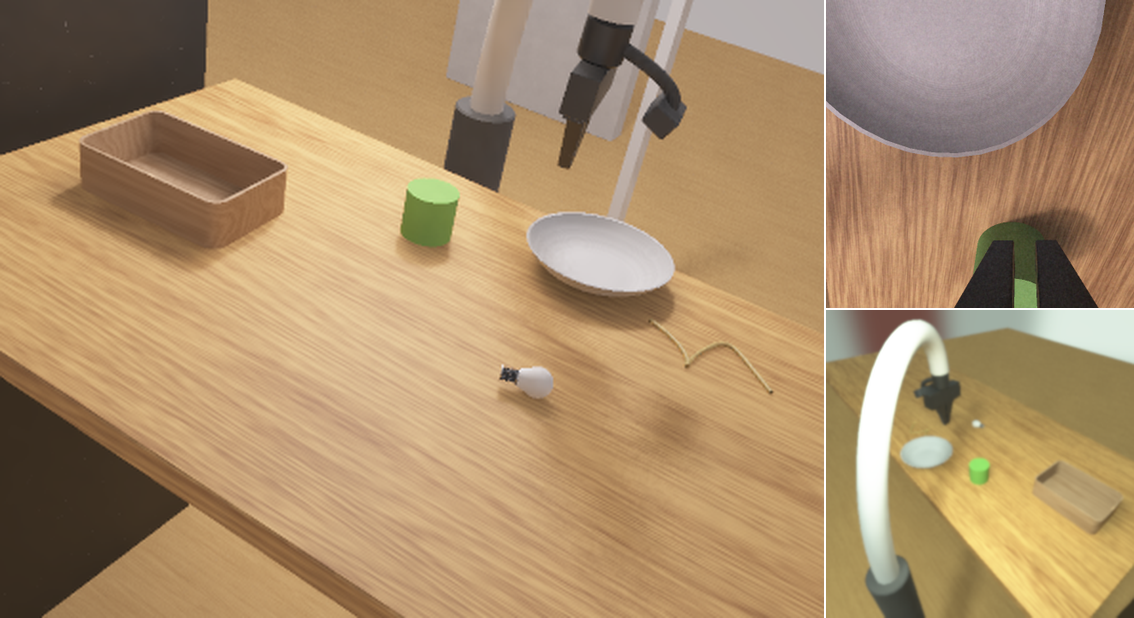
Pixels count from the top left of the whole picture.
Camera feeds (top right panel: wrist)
[request] Report the horizontal and vertical correction that brings the gripper in line with the bowl @ (x=939, y=65). Report lengths in millimeters.
[reply] 52 mm left, 28 mm up.
[request] How far ahead of your fingertips is the bowl @ (x=939, y=65), counting only the way the gripper faces (millimeters)?
[reply] 131 mm.
